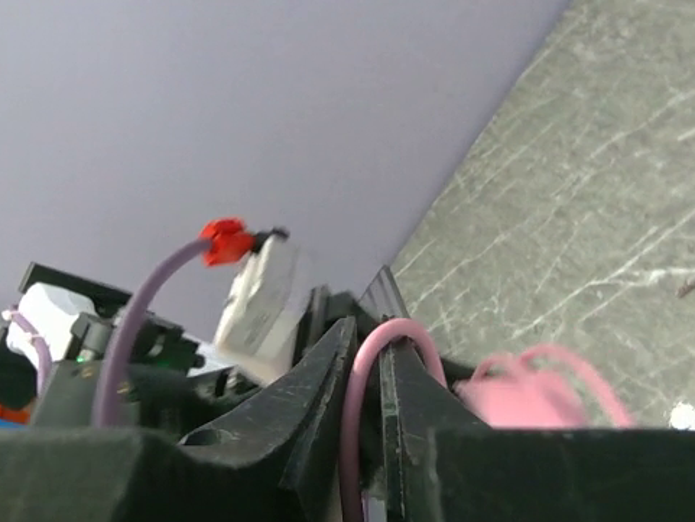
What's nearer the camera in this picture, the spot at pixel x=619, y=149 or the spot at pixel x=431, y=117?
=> spot at pixel x=619, y=149
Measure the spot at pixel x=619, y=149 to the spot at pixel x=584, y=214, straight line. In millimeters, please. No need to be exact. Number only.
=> 73
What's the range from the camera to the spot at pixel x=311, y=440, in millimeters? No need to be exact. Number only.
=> 89
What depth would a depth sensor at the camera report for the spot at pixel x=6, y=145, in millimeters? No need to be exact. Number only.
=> 717
